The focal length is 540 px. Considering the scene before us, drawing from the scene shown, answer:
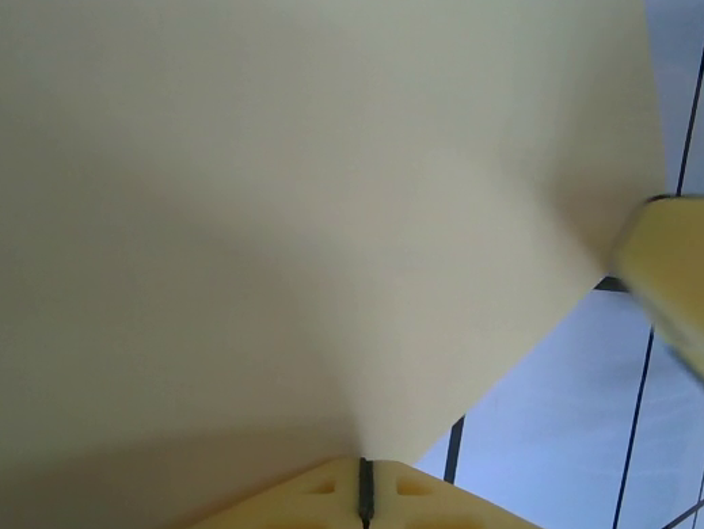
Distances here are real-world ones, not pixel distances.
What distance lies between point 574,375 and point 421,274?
0.233ft

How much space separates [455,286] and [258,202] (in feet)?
0.154

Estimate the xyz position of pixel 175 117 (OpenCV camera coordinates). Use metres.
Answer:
(-0.021, -0.018, 0.066)

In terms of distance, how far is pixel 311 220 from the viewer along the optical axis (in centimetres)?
8.1

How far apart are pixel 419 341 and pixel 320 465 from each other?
29 millimetres

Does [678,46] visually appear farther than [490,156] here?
Yes

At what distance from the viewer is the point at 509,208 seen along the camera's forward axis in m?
0.114

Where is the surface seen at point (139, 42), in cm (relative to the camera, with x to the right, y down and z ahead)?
(-2.4, -2.5, 6.2)

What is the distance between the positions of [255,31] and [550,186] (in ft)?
0.257

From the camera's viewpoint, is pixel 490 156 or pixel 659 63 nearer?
pixel 490 156

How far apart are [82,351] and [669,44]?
6.66 inches

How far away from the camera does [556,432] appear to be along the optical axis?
0.141 meters

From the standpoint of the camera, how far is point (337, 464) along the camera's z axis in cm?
8.6

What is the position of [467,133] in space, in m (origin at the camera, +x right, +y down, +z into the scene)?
(0.022, -0.025, 0.102)

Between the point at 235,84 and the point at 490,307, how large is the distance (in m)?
0.070

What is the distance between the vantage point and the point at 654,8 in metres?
0.145

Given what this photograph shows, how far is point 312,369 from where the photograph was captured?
0.084 meters

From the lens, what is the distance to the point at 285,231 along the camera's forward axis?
0.078 m

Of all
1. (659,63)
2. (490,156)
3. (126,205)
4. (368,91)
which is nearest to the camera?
(126,205)

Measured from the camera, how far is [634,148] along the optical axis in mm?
148

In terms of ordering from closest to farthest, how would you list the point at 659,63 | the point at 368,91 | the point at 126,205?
the point at 126,205
the point at 368,91
the point at 659,63

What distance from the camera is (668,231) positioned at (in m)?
0.094

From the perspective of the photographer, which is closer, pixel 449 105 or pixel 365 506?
pixel 365 506
